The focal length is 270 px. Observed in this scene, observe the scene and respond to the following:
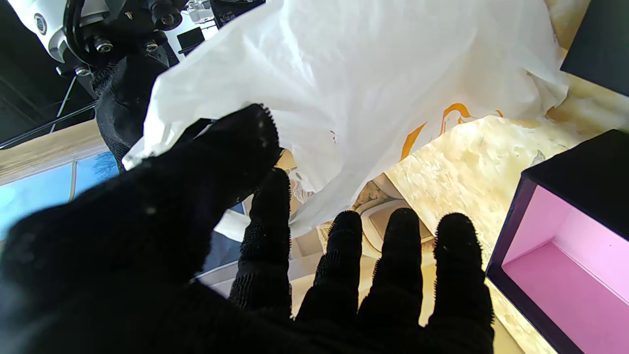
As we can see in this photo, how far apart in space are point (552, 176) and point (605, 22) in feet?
0.275

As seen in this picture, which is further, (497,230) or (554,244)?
(497,230)

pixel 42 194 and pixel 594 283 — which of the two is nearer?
pixel 594 283

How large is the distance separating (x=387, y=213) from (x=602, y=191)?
1.419 ft

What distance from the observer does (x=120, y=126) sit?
15.6 centimetres

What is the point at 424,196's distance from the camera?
46.7 centimetres

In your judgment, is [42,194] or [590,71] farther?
[42,194]

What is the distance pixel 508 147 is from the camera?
259 mm

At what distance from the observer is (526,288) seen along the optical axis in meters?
0.228

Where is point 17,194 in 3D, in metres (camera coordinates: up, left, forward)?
(-0.037, 0.833, 0.744)

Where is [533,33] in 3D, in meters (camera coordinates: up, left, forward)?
(0.095, -0.143, 0.170)

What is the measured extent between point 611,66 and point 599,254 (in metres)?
0.158

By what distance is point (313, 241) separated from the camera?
0.529 meters

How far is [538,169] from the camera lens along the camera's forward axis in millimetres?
161

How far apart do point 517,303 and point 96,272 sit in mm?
288

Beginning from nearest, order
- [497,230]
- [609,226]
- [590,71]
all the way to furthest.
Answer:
1. [609,226]
2. [590,71]
3. [497,230]

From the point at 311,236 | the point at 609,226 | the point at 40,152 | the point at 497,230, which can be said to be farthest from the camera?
the point at 40,152

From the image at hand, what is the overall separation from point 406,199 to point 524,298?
1.075 ft

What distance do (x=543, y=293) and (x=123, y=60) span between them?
366 millimetres

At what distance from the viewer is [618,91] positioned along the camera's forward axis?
0.466ft

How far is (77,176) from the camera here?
776 millimetres

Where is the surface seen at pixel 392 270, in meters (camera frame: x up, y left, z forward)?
(-0.042, -0.038, 0.127)

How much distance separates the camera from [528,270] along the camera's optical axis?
238 millimetres
